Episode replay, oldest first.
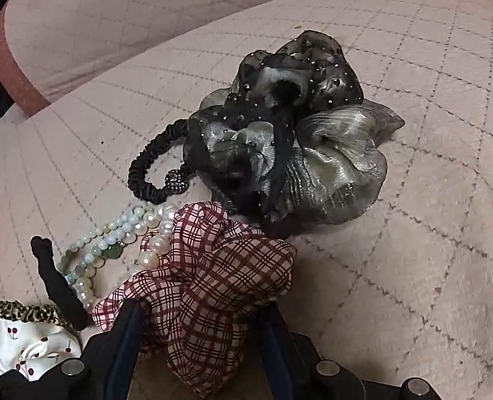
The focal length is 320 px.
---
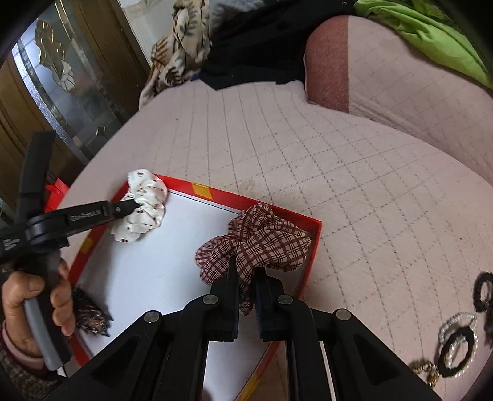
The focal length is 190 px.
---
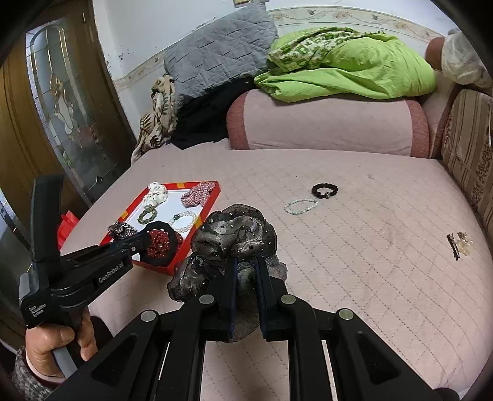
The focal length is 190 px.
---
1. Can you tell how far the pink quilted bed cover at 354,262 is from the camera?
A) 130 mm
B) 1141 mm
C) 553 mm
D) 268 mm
D)
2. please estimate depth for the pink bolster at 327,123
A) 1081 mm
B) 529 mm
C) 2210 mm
B)
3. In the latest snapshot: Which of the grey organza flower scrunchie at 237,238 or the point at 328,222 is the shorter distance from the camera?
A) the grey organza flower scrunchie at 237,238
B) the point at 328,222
A)
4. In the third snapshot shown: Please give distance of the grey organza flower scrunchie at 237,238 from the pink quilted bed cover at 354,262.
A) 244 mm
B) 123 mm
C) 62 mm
A)
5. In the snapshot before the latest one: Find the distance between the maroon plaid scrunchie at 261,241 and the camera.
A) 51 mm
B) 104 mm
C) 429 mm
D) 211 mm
B)
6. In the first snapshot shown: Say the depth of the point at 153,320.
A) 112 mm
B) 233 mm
A)
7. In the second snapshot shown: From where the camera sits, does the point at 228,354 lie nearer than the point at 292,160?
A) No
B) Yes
B)
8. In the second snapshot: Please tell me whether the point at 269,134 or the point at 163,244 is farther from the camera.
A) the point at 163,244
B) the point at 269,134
B)
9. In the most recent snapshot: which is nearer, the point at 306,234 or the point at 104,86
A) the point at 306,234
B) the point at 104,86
A)
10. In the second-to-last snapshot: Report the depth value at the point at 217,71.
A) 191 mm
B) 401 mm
B)
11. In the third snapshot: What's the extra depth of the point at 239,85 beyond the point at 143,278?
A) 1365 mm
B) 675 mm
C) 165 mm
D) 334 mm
D)
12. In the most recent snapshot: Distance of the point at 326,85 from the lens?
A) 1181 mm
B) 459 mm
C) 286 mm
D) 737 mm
B)
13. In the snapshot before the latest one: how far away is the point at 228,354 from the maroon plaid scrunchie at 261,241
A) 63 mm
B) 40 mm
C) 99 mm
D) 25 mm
C)
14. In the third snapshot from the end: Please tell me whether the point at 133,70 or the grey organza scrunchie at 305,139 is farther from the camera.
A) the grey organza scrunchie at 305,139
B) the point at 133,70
B)
